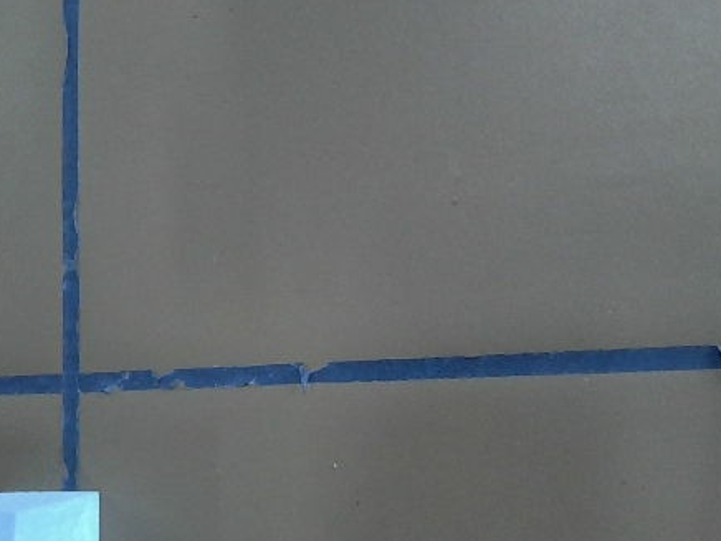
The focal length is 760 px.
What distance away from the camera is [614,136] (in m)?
0.335

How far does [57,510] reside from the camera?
34.8 cm

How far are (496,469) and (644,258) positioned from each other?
0.110 metres

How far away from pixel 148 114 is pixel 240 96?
5.2 cm

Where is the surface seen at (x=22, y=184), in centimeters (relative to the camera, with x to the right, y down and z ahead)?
(-18.3, -4.6, 41.4)

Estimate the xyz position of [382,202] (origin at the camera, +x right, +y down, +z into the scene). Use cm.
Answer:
(1.0, -3.2, 35.9)

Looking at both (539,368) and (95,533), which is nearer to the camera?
(539,368)

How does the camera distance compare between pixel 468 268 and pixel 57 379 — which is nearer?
pixel 468 268

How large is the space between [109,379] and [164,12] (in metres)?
0.193

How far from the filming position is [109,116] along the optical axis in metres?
0.404

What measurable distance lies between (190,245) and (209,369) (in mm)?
63

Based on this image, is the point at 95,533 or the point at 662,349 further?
the point at 95,533

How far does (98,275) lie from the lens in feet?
1.294

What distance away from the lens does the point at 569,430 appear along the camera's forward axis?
32.4 cm

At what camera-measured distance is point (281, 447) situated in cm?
35.7

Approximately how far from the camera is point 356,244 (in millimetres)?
360

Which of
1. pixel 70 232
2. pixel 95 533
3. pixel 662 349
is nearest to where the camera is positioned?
pixel 662 349

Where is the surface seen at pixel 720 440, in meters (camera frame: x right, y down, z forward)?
(0.146, 0.069, 0.309)

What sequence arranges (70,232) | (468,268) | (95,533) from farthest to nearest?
(70,232), (95,533), (468,268)

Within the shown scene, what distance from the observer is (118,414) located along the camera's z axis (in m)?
0.381

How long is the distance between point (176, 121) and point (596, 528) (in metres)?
0.277

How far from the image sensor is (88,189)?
1.320 feet

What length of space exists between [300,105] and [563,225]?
13.9cm
